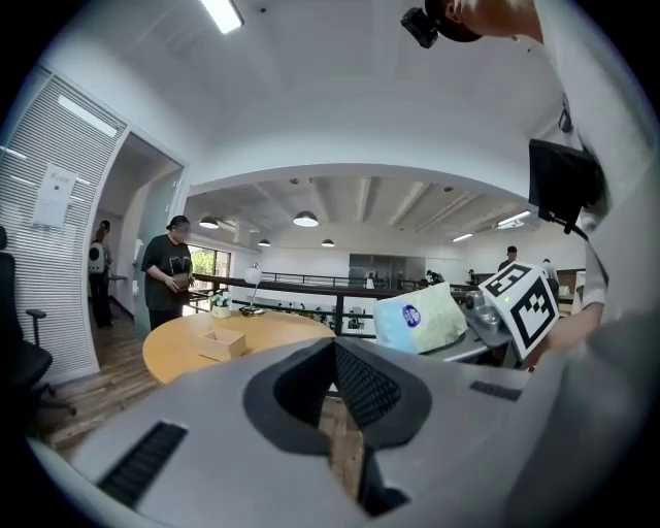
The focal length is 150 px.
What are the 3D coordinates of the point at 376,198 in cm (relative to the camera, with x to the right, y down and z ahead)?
(140.5, -202.5, 444.8)

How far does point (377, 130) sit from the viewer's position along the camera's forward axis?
114.4 cm

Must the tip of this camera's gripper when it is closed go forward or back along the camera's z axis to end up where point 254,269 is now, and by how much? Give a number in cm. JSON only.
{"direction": "forward", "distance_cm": 86.6}

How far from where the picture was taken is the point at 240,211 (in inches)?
184.53

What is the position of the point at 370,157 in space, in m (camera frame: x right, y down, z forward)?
(0.339, -0.918, 1.154)

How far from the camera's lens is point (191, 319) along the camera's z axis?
0.703 m

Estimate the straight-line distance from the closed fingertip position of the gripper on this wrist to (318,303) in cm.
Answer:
567.6

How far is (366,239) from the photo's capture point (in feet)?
20.024

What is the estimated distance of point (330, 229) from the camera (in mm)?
6191

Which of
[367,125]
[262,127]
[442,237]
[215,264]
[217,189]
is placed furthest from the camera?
[442,237]

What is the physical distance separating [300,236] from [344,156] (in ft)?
17.255

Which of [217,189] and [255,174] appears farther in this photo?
[217,189]

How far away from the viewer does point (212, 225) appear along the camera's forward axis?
319.8 cm

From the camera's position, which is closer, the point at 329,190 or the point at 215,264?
the point at 329,190

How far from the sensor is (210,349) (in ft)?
1.426

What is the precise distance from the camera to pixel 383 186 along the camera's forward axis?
3762 millimetres

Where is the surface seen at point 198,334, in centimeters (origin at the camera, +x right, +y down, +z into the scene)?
(-61.9, 32.8, 56.1)

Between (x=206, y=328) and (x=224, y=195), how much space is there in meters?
4.541

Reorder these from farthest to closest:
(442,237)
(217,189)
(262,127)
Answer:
(442,237), (217,189), (262,127)

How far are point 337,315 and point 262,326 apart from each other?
58.1 centimetres

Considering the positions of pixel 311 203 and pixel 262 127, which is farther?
pixel 311 203

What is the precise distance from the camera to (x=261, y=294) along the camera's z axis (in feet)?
18.000

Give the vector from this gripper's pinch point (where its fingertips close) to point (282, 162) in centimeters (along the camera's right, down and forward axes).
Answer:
(-46.4, -100.9, 115.6)

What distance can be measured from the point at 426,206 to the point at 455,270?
3.425 metres

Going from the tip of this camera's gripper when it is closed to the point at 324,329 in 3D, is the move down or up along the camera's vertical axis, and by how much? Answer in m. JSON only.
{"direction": "down", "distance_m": 0.327}

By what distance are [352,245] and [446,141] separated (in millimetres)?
5120

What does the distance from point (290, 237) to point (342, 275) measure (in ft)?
8.795
